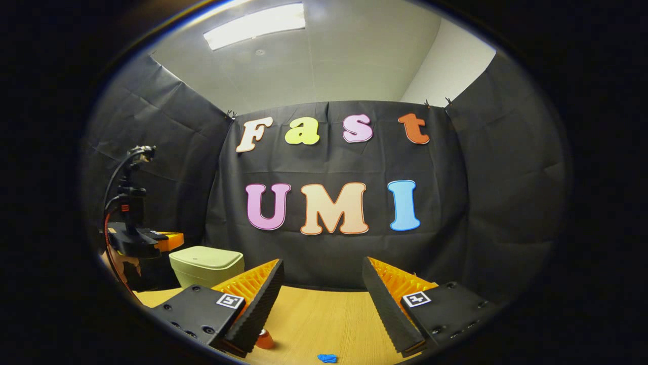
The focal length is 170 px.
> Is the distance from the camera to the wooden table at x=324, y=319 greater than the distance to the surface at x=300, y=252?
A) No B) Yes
A
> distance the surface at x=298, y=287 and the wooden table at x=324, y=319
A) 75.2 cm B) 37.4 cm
B
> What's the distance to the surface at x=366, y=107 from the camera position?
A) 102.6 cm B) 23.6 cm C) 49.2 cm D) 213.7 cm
A
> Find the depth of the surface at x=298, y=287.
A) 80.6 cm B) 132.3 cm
A
